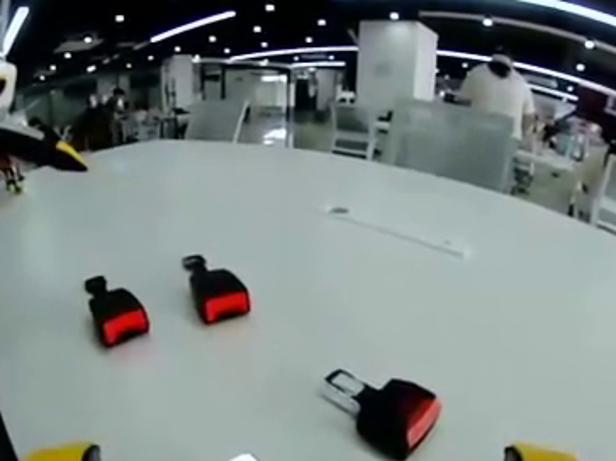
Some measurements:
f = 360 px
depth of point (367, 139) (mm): 3392
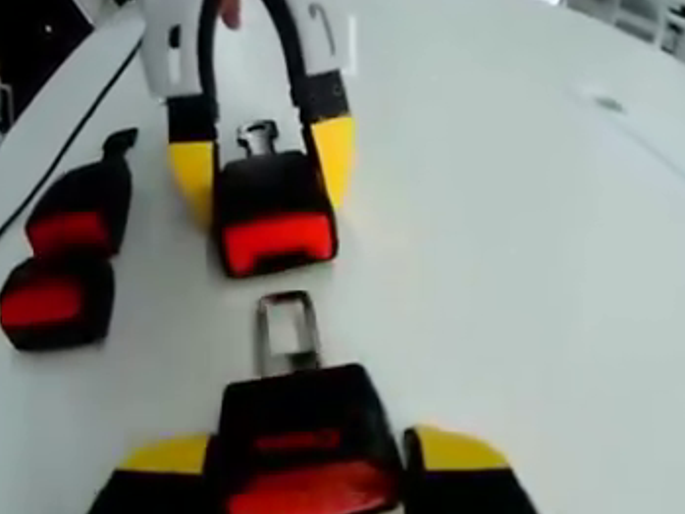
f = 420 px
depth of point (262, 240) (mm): 168
